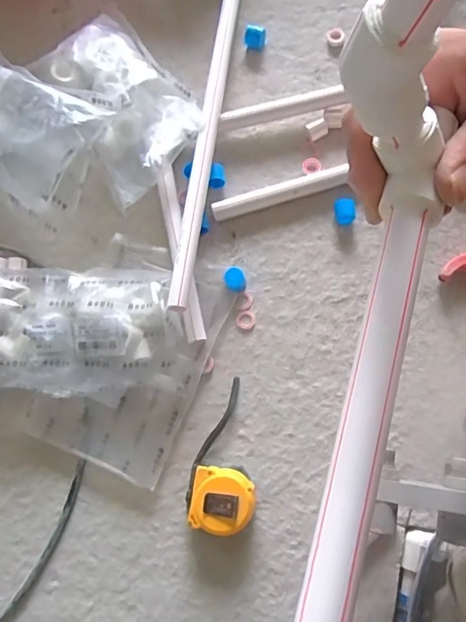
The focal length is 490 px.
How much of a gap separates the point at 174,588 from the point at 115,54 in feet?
1.93

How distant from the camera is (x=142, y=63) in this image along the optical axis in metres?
0.59

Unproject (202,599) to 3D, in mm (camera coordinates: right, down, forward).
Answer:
(-29, 296, 498)

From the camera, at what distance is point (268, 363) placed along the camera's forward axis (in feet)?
1.79

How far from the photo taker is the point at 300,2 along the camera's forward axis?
2.102ft

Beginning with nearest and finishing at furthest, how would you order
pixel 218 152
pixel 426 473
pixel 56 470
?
pixel 426 473 < pixel 56 470 < pixel 218 152

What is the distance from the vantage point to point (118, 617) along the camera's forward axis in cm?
50.8

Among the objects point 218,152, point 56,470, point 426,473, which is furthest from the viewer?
point 218,152

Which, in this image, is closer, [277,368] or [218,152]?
[277,368]

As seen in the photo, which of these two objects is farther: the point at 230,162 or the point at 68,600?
the point at 230,162

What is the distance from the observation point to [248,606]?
0.49 m

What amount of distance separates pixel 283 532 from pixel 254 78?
534mm

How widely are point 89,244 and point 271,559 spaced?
405 millimetres

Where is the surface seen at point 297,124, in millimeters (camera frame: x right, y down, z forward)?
(82, -227, 603)

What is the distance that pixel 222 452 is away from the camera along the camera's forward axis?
533 mm

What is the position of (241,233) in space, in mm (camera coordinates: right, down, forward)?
(13, -89, 576)

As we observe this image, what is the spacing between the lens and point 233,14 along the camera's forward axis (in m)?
0.61

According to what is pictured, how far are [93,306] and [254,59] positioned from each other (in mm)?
366

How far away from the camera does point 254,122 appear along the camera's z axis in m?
0.60

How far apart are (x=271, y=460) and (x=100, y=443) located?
7.22 inches

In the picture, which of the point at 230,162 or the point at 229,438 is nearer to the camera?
the point at 229,438

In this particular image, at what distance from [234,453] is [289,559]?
4.81 inches

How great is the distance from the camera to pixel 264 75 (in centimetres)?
62.1
